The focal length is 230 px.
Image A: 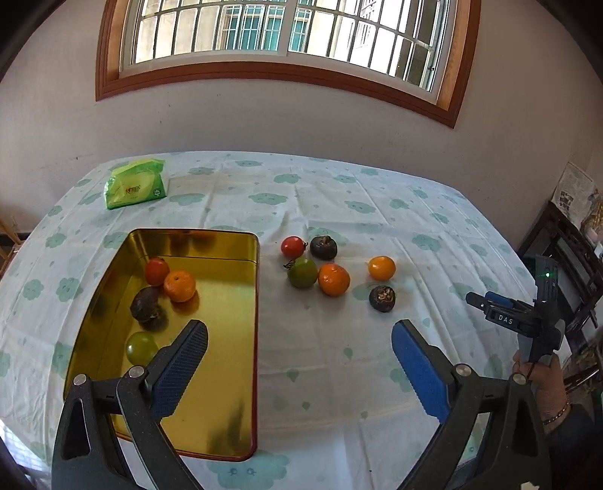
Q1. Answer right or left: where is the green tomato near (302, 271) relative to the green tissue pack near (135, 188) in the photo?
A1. right

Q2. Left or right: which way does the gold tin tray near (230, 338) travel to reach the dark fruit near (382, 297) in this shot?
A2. right

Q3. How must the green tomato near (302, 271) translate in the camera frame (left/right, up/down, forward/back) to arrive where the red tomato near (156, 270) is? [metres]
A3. 0.171 to the left / 0.001 up / 0.036 back

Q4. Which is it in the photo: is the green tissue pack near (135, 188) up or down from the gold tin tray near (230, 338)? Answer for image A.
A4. up

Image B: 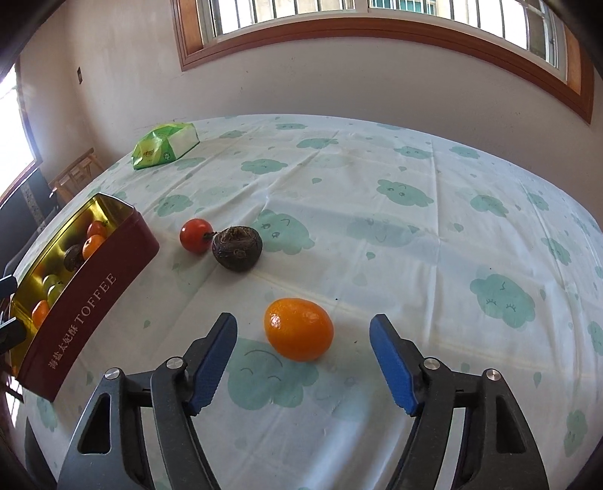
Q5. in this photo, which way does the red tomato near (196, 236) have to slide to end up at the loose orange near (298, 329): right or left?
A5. right

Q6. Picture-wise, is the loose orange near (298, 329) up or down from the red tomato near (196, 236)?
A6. down

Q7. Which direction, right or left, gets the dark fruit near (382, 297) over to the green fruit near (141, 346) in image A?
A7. left

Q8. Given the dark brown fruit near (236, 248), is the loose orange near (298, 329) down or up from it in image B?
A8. down

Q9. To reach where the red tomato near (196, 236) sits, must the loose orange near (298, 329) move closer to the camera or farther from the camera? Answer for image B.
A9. farther

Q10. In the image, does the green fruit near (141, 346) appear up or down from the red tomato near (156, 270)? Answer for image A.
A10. down

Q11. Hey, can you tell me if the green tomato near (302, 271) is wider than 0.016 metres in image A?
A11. Yes.

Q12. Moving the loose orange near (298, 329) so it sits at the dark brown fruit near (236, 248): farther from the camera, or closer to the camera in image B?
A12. farther

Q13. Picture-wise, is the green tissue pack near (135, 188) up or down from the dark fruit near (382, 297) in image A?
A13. up

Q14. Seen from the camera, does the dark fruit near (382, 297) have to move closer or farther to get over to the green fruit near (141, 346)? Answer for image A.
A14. closer

